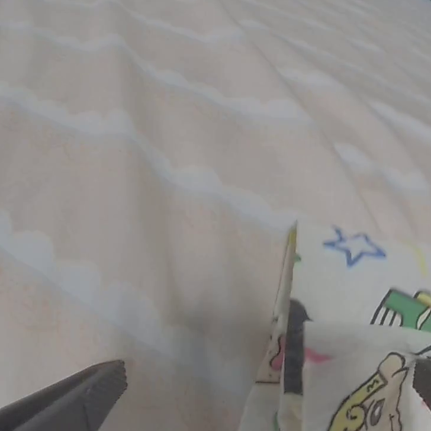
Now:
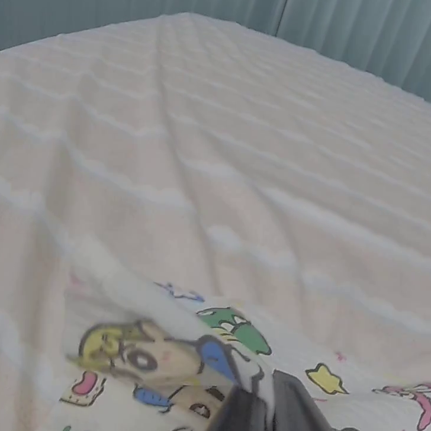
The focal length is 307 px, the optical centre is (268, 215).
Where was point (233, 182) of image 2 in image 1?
[334, 93]
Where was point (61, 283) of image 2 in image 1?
[190, 230]
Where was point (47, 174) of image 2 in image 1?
[114, 90]
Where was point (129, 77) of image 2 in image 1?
out of view
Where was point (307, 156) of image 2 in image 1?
[387, 68]
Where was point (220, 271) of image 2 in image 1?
[364, 196]
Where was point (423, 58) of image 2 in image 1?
out of view
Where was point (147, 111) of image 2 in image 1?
[206, 14]
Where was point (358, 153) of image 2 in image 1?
[427, 67]
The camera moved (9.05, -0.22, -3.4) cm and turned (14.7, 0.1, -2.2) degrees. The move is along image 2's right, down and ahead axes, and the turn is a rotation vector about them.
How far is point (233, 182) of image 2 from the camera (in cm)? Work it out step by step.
Match in image 1: (334, 93)
Lens distortion: too large to triangulate
Depth ≈ 29.4 cm
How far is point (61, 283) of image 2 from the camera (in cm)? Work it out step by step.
Match in image 1: (190, 230)
Lens distortion: too large to triangulate
Depth ≈ 16.4 cm
